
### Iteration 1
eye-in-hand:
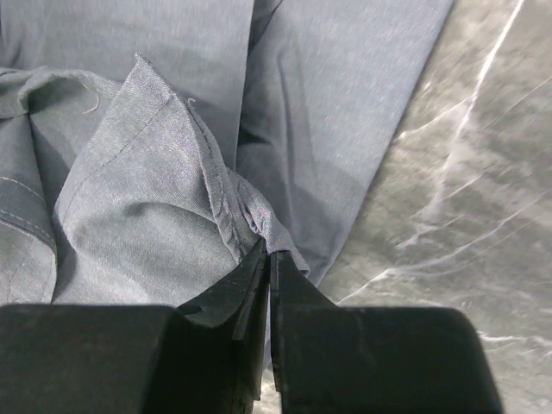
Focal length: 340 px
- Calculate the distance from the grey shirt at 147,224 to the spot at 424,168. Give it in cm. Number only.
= 13.0
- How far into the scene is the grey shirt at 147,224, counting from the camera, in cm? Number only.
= 15.5

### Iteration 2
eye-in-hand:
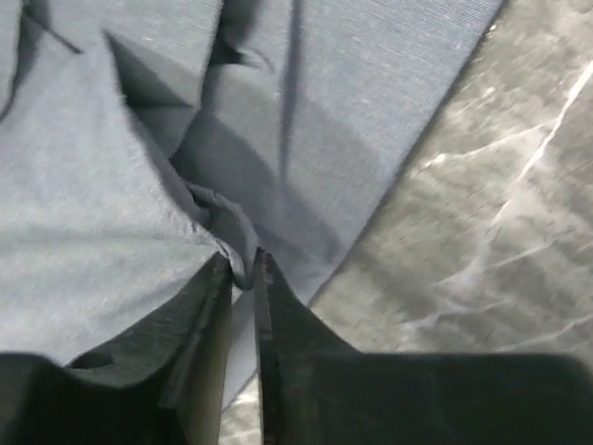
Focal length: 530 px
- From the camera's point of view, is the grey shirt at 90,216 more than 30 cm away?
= no
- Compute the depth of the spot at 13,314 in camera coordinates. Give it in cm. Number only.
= 19.9
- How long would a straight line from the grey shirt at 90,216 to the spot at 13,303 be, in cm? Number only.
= 6.1
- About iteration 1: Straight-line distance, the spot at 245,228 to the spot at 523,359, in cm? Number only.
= 15.2

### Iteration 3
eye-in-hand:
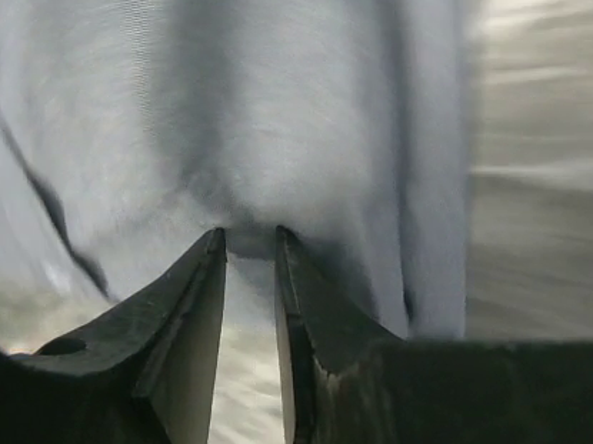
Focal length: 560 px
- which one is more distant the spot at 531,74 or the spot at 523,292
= spot at 523,292
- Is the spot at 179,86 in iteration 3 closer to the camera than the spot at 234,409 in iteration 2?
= yes

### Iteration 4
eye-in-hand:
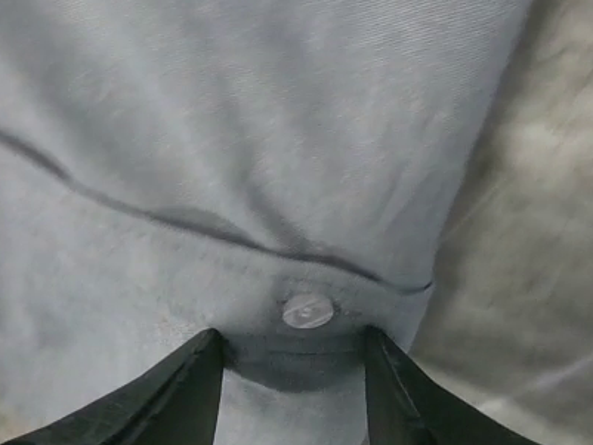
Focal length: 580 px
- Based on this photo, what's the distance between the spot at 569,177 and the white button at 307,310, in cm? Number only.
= 7.1

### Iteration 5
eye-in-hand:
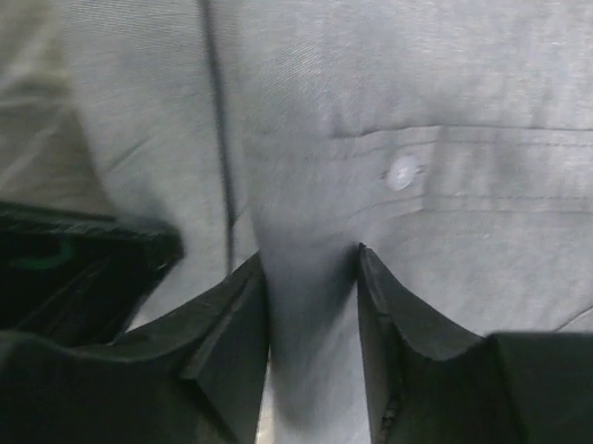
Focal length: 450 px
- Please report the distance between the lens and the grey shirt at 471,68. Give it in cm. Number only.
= 14.1
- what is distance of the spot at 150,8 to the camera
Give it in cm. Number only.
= 14.1
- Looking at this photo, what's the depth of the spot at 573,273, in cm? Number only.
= 16.2

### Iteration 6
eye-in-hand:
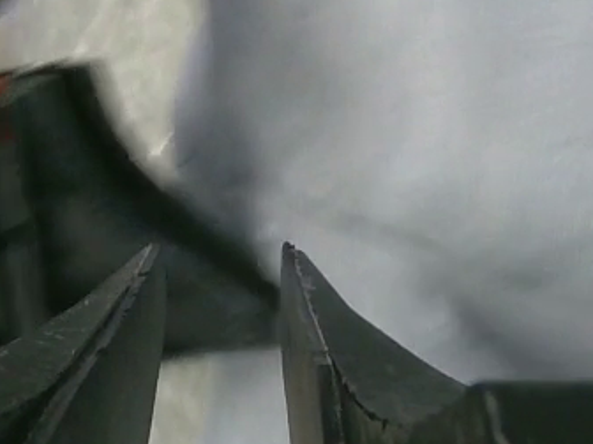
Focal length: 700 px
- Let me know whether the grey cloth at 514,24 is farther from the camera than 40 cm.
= no
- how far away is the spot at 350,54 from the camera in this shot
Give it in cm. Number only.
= 23.9
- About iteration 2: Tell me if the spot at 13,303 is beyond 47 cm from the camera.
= no
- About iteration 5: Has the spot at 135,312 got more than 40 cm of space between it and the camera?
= no
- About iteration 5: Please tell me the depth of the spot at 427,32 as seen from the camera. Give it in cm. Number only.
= 13.7
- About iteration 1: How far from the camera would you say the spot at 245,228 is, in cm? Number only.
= 14.8
